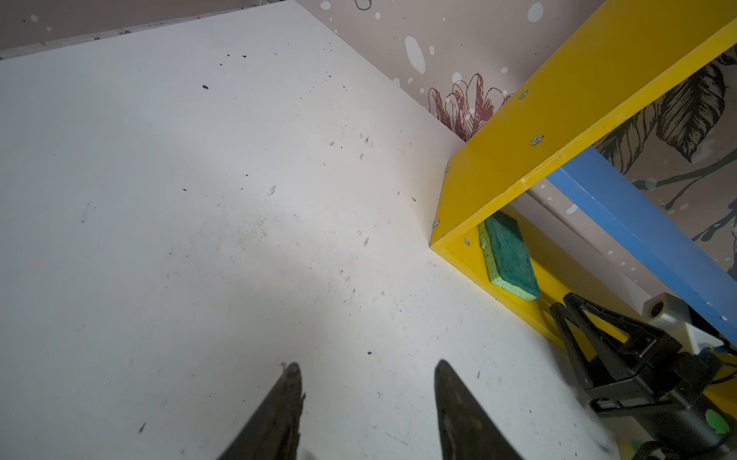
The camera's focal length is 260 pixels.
* **point (336, 357) depth:** 0.186 m
* **dist point (505, 415) to point (260, 27):** 0.519 m
* **point (505, 415) depth estimate:** 0.236 m
* **point (249, 323)-point (539, 346) closer to camera:** point (249, 323)
* **depth of point (260, 27):** 0.362 m
* **point (444, 101) range from camera:** 0.535 m
* **d(point (336, 357), point (444, 101)):** 0.512 m
* **spatial distance point (544, 416) to point (539, 346):** 0.074 m
